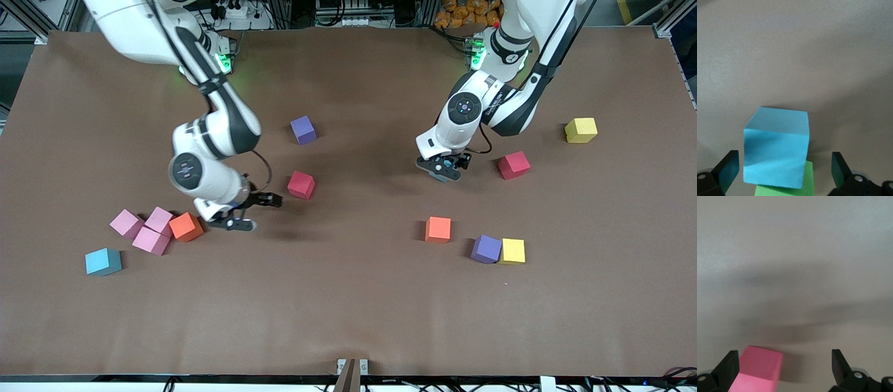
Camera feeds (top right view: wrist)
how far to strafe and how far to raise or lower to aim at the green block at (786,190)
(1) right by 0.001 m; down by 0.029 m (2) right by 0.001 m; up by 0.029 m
(1) right by 0.001 m; down by 0.029 m
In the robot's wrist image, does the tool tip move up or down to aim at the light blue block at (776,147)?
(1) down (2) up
(2) up
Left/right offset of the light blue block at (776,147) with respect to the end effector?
Left by 0.006 m.
